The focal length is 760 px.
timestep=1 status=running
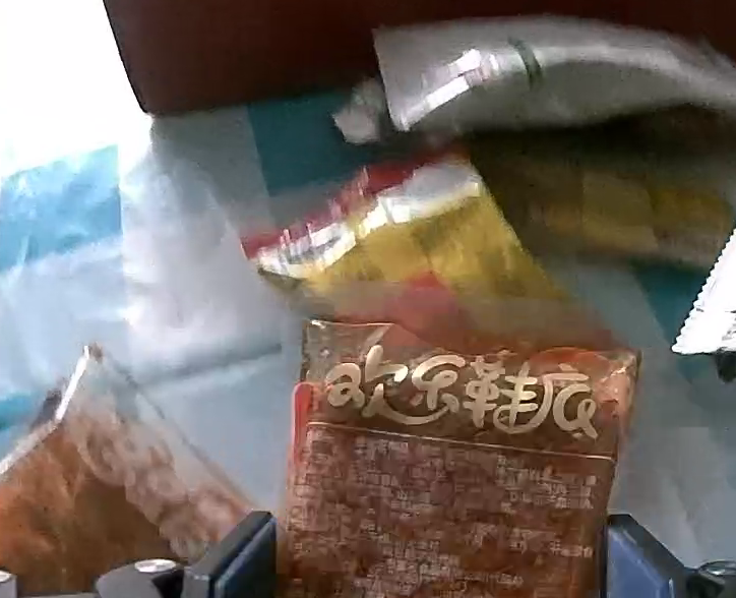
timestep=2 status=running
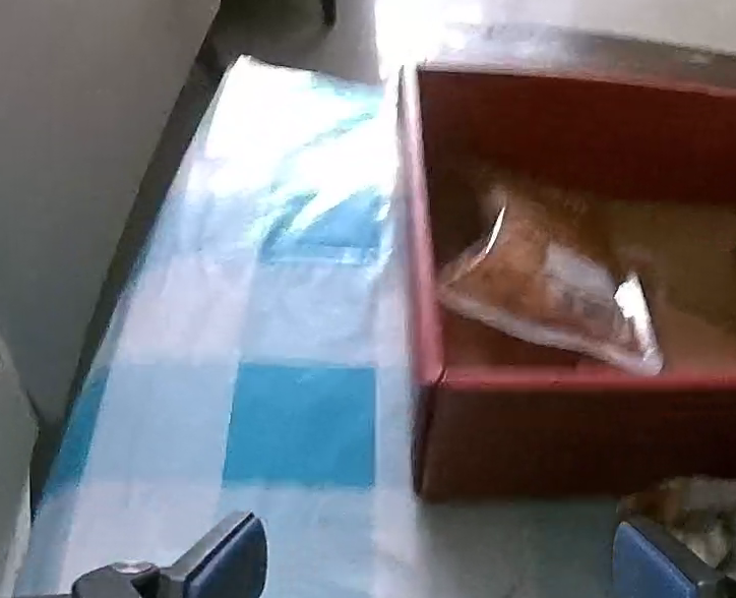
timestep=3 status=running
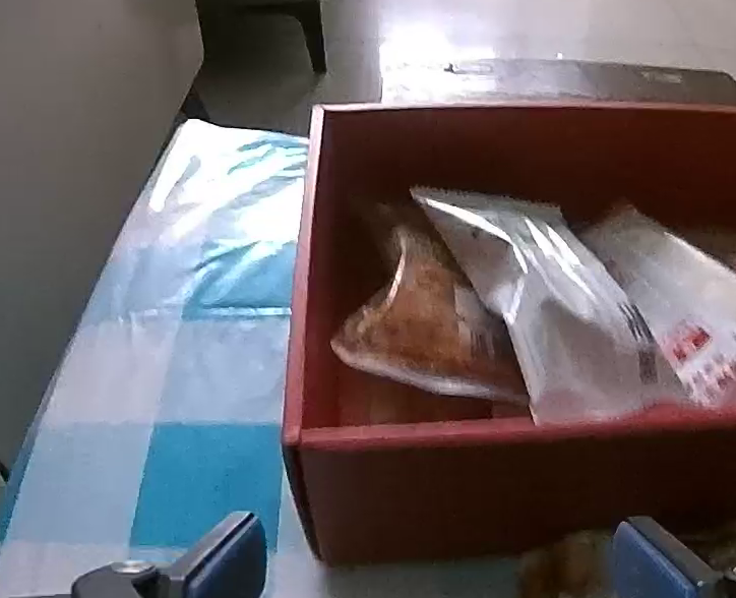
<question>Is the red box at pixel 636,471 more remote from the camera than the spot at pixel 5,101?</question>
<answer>Nope.</answer>
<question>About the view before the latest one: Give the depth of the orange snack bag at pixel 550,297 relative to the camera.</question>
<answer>10.8in.</answer>
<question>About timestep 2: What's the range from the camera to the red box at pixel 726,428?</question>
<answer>8.8in.</answer>
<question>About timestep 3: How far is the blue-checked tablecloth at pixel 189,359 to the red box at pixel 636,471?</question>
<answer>7.5in.</answer>
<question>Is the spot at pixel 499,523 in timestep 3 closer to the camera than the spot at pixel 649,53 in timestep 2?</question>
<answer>Yep.</answer>
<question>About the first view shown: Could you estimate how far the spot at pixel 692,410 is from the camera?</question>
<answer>8.4in.</answer>
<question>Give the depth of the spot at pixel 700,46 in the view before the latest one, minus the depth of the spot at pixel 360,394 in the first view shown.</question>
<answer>35.8in.</answer>
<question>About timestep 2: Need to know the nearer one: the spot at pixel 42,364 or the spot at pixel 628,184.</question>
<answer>The spot at pixel 628,184.</answer>
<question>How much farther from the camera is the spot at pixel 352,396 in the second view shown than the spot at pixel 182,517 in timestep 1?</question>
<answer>3.9in.</answer>
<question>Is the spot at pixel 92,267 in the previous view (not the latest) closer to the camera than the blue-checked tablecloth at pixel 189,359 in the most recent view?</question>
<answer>Nope.</answer>
